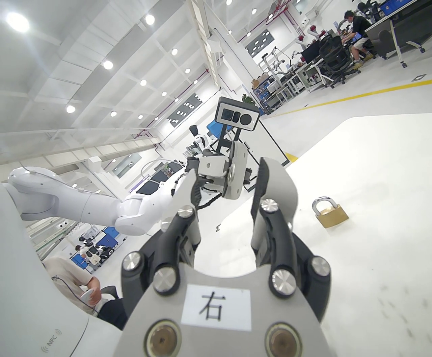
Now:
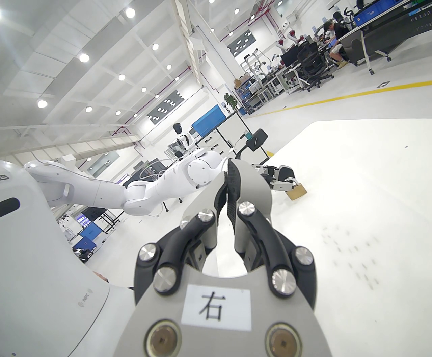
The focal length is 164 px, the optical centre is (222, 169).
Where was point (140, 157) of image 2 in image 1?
[160, 158]
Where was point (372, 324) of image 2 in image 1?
out of view
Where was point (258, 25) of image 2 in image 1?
[276, 24]
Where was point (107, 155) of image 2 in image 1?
[130, 156]
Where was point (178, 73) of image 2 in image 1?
[196, 77]
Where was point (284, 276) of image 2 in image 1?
on the gripper
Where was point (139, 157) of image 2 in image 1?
[159, 158]
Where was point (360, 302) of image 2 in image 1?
out of view
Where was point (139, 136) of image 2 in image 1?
[159, 138]
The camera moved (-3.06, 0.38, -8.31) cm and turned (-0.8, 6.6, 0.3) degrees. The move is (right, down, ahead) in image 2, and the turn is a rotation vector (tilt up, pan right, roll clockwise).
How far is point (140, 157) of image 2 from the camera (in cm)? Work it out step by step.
Match in image 1: (160, 158)
Lens distortion: small
With the camera's turn undone = (160, 158) rotated by (0.8, -6.6, -0.3) degrees = (137, 155)
Disparity in x = 137 - 140 = -3 px, too small to triangulate
Depth ≈ 577.2 cm
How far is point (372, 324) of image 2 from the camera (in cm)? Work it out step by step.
Match in image 1: out of view, so can't triangulate
Depth ≈ 16.7 cm
